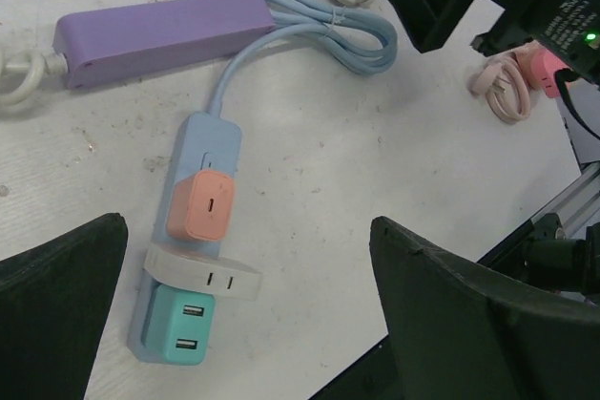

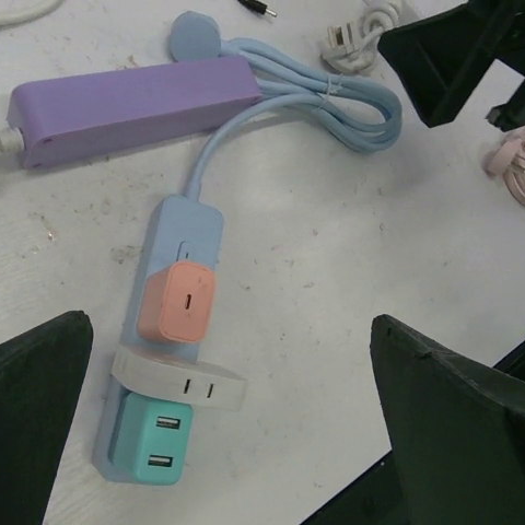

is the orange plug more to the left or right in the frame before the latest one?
Left
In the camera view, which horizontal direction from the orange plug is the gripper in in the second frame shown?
Right
